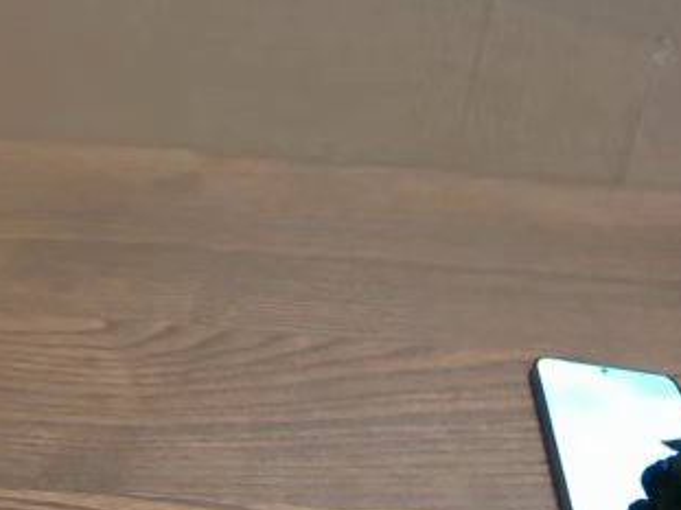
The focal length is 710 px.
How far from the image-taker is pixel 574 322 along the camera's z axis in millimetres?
455

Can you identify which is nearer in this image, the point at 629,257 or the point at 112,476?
the point at 112,476

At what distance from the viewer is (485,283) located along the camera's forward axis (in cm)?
48.1

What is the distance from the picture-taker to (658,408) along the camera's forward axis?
38.0 centimetres

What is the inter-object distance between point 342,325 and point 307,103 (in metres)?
0.252

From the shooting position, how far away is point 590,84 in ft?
2.021

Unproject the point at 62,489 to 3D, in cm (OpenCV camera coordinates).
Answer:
(-11.8, 9.9, 29.0)

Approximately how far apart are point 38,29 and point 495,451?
1.548ft

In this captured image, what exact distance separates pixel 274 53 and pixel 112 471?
385 mm

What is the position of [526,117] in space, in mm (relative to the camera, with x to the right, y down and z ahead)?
(156, -117, 625)

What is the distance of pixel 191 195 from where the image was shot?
21.24 inches

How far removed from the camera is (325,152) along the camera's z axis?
2.053 feet

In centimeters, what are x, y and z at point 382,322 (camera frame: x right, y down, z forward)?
(2.3, 4.0, 42.8)

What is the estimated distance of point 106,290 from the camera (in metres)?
0.419

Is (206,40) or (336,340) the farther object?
(206,40)

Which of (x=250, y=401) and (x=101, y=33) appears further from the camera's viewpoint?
(x=101, y=33)

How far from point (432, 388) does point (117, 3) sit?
0.393 m

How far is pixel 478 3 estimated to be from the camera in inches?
22.72

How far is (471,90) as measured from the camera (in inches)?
24.04

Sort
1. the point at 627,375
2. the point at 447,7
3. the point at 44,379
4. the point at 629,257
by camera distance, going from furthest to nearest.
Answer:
the point at 447,7, the point at 629,257, the point at 627,375, the point at 44,379

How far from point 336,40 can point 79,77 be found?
216 mm

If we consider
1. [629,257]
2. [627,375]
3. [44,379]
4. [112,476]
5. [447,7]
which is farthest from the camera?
[447,7]

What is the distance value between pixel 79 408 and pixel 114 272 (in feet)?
0.407
